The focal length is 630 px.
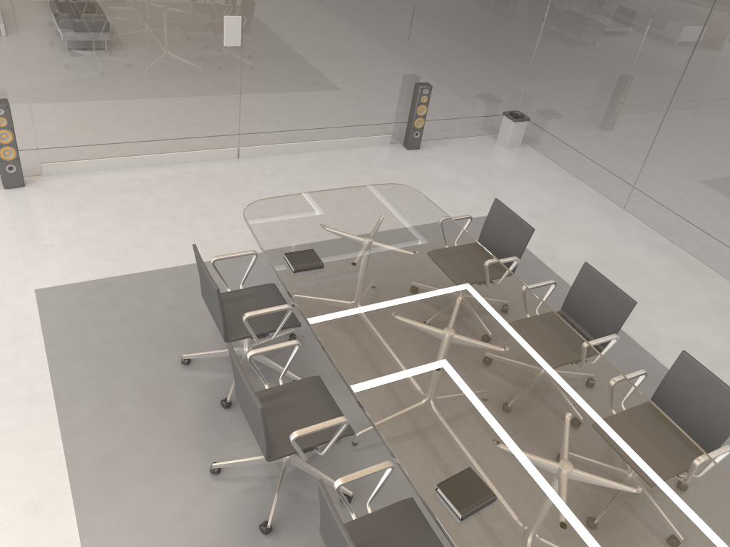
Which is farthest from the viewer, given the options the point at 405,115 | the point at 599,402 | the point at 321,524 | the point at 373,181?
the point at 405,115

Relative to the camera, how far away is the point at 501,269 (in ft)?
12.6

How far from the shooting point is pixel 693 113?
5588mm

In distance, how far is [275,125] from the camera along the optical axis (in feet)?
20.0

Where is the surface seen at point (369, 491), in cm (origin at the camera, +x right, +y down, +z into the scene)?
(2, 113, 328)

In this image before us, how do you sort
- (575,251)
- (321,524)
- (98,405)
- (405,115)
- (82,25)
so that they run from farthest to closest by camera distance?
1. (405,115)
2. (575,251)
3. (82,25)
4. (98,405)
5. (321,524)

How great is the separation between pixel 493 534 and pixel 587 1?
5.74 m

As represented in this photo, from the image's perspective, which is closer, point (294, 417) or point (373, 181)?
point (294, 417)

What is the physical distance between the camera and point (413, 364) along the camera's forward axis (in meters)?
3.06

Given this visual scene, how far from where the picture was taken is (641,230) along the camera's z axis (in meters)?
6.09

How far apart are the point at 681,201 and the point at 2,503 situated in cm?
571

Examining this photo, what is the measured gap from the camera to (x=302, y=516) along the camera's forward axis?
3111mm

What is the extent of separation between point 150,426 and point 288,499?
2.84 feet

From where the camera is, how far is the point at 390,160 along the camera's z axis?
655 cm

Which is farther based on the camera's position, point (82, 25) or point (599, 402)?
point (82, 25)

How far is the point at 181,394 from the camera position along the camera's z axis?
3.63 metres

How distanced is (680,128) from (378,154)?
2.86m

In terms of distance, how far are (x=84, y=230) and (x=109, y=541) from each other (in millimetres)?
2648

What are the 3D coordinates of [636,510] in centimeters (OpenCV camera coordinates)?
(110, 96, 255)

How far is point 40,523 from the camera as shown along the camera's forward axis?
290cm

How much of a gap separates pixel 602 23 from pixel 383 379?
4999mm

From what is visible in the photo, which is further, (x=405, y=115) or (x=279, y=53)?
(x=405, y=115)

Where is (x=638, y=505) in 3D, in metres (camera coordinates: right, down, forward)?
(1.11, 0.94, 2.57)
